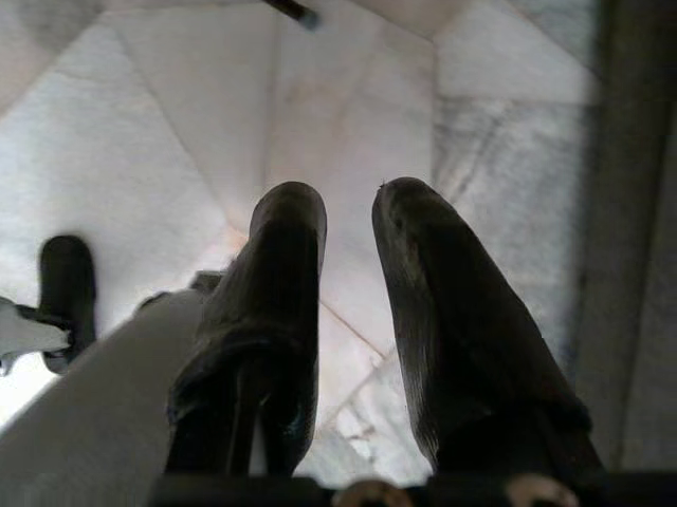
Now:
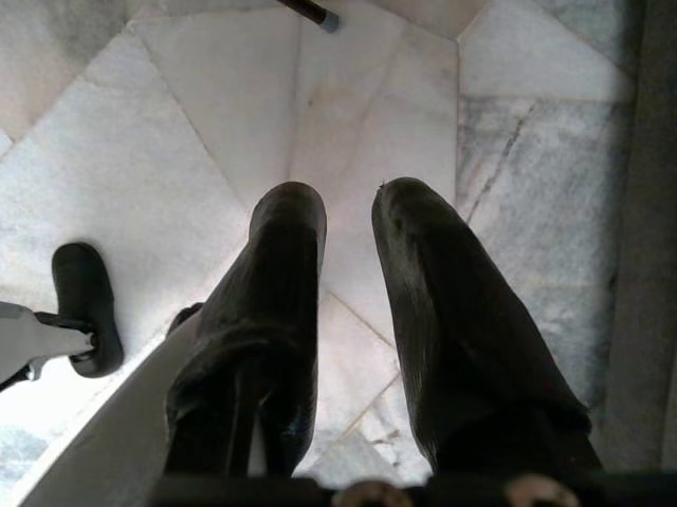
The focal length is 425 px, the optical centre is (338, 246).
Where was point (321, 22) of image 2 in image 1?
[298, 19]
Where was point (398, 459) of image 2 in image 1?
[373, 455]
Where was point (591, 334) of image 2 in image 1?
[562, 331]
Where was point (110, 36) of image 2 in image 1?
[83, 27]
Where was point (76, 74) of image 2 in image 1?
[47, 64]
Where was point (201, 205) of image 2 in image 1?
[177, 201]
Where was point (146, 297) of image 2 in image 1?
[120, 293]
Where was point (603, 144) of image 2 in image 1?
[575, 145]
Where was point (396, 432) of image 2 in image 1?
[371, 428]
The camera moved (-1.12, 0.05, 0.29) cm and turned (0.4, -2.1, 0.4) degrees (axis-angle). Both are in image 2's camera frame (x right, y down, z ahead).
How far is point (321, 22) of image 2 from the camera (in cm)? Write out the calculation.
Same point in image 1: (298, 19)
Lens distortion: small
Corrected for the turn = (298, 19) rotated by (-0.4, 2.1, -0.4) degrees = (312, 24)
Disparity in x = 312 - 321 = -9 px, too small to triangulate
Depth ≈ 58.8 cm
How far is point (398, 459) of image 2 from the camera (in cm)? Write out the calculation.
Same point in image 1: (373, 455)
Lens distortion: small
Corrected for the turn = (373, 455) rotated by (-0.4, 2.1, -0.4) degrees = (390, 459)
Disparity in x = 390 - 398 = -8 px, too small to triangulate
Depth ≈ 67.1 cm
